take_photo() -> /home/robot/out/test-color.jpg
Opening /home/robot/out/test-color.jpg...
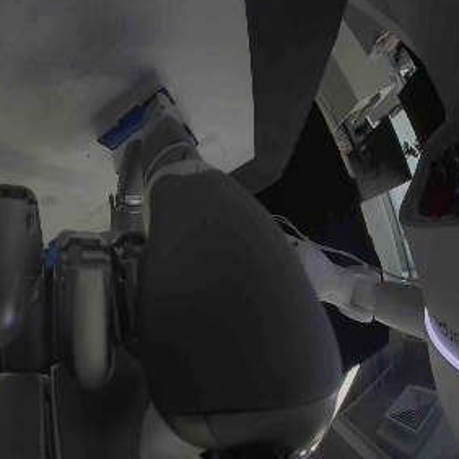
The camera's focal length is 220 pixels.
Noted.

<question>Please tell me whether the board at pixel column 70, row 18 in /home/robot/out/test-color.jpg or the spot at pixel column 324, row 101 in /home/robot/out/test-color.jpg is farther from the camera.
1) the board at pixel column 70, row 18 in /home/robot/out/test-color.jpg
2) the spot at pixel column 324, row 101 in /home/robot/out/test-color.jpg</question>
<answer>2) the spot at pixel column 324, row 101 in /home/robot/out/test-color.jpg</answer>
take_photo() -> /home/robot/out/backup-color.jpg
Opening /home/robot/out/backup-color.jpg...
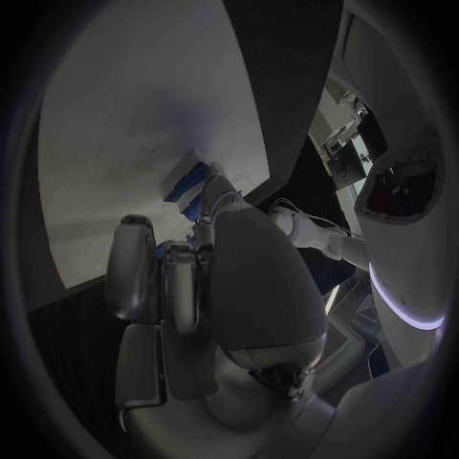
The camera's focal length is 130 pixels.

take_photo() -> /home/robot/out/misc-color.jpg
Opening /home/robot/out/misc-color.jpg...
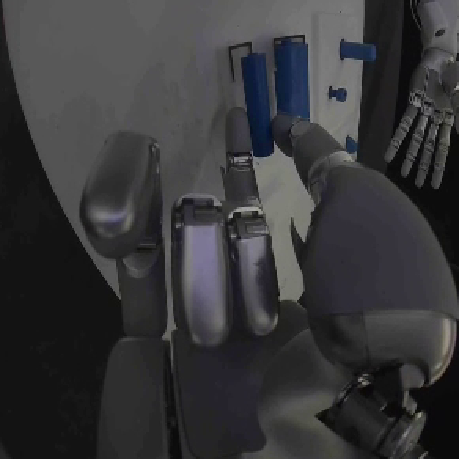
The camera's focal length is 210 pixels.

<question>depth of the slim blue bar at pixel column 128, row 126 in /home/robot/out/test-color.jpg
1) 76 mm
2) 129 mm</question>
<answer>2) 129 mm</answer>
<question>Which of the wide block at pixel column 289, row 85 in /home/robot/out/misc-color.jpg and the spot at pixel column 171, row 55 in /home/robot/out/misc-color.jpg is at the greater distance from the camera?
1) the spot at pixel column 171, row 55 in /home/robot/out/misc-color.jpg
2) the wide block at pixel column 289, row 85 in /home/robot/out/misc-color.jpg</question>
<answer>2) the wide block at pixel column 289, row 85 in /home/robot/out/misc-color.jpg</answer>
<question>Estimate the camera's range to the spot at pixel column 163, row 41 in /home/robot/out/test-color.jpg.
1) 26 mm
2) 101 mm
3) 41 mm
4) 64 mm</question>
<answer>2) 101 mm</answer>
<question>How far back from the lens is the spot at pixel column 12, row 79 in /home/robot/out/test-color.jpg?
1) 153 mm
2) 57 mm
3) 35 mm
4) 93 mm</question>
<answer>2) 57 mm</answer>
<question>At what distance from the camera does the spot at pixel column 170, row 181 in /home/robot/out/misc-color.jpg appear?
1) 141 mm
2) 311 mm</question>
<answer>1) 141 mm</answer>
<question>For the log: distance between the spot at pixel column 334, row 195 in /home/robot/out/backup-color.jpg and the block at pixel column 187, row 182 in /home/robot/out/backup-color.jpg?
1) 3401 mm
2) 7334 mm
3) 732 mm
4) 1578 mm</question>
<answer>4) 1578 mm</answer>
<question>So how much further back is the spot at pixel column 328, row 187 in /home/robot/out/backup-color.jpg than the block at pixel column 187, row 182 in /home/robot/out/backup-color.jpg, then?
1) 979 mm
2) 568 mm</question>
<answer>1) 979 mm</answer>
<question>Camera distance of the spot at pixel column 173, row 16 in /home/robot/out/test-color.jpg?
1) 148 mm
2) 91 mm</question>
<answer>2) 91 mm</answer>
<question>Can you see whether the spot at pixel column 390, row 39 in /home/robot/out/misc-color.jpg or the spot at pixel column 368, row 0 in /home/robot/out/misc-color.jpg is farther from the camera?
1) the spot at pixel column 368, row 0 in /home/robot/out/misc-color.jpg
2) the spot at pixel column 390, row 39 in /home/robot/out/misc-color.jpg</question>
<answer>2) the spot at pixel column 390, row 39 in /home/robot/out/misc-color.jpg</answer>
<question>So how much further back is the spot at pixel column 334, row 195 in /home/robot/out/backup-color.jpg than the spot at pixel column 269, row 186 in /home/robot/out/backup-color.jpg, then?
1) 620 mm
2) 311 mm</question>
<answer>1) 620 mm</answer>
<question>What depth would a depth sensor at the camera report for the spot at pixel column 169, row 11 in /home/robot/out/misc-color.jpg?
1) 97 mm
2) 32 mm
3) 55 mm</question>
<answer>1) 97 mm</answer>
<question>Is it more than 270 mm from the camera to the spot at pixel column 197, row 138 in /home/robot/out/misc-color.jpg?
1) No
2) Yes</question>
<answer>1) No</answer>
